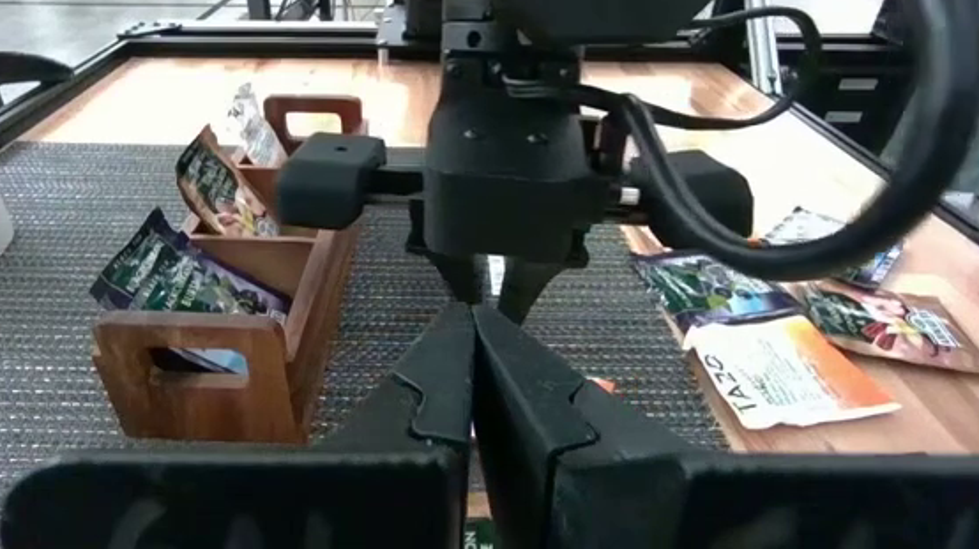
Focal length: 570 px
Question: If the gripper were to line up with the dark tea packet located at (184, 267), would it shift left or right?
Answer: left

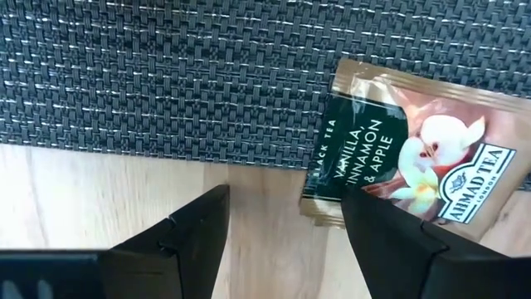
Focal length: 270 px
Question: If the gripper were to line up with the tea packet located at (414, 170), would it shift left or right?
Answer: right

